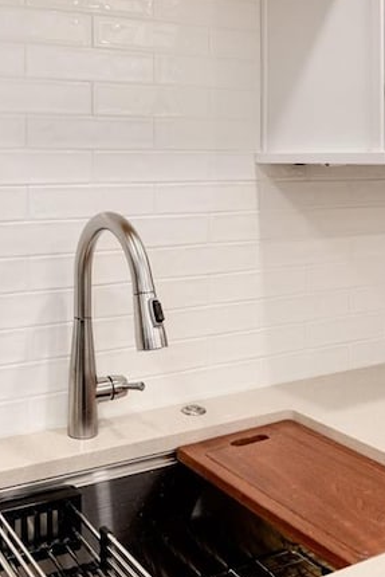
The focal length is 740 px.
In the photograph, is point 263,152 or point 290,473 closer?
point 290,473

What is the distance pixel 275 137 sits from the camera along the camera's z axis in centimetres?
153

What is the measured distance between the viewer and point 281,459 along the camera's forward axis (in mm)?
1359

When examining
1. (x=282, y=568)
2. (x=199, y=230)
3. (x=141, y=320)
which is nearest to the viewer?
(x=141, y=320)

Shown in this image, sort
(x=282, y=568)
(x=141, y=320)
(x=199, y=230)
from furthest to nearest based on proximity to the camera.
(x=199, y=230), (x=282, y=568), (x=141, y=320)

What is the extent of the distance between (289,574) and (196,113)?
82cm

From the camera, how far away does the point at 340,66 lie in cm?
137

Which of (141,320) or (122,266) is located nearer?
(141,320)

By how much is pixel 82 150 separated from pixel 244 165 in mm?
377

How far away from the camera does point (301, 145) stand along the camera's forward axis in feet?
4.83

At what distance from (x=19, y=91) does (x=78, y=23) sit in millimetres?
175

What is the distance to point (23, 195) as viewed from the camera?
1.28 meters

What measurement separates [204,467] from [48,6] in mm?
850

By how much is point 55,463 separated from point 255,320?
540 mm

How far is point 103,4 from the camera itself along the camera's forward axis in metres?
1.31

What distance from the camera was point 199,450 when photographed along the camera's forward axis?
1.39 m

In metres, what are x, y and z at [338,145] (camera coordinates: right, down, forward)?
(0.28, -0.27, 1.40)

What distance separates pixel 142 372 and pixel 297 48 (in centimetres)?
71

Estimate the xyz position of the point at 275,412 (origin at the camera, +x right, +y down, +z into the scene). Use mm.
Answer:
(158, 232, 1511)

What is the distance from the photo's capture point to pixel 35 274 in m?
1.31

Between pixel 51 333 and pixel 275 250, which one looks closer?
pixel 51 333

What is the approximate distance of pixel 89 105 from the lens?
52.0 inches

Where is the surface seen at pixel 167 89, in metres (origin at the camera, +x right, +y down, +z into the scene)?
(-0.05, -0.39, 1.41)
